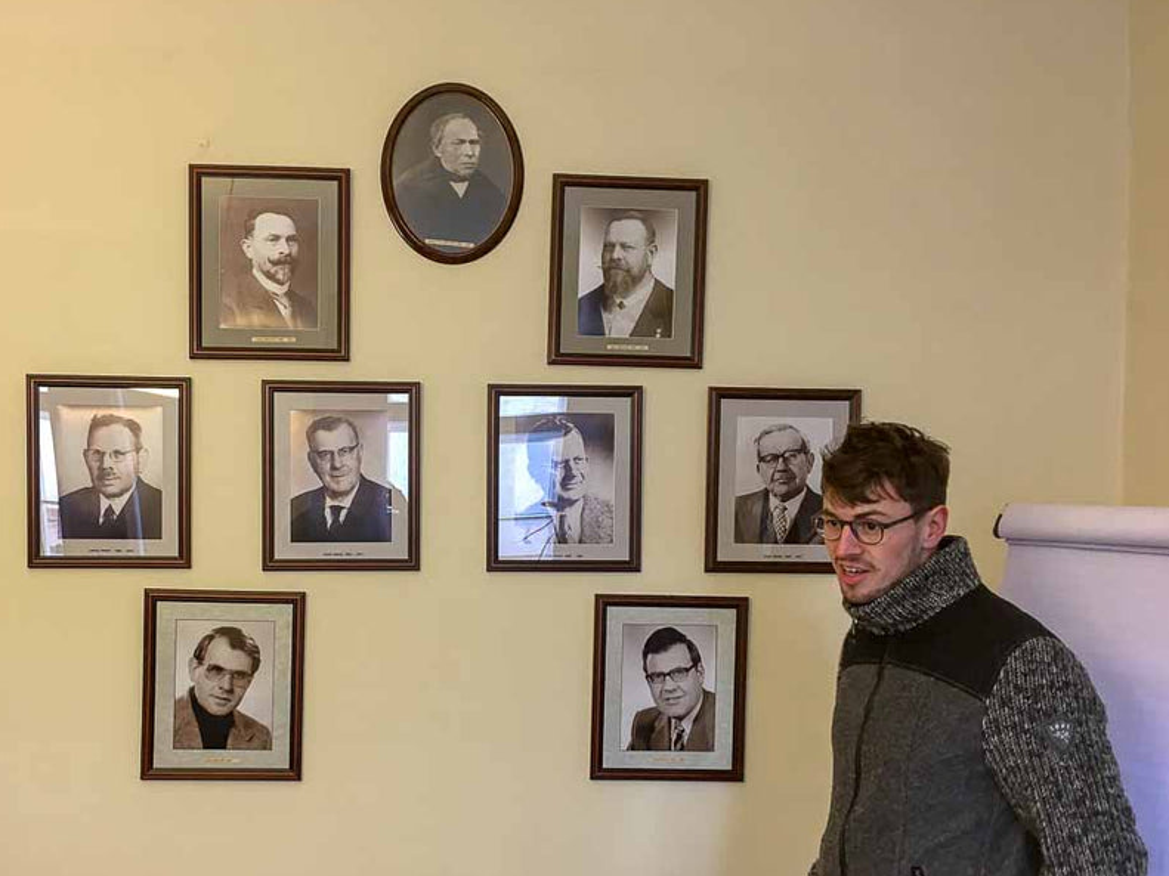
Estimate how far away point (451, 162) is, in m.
2.109
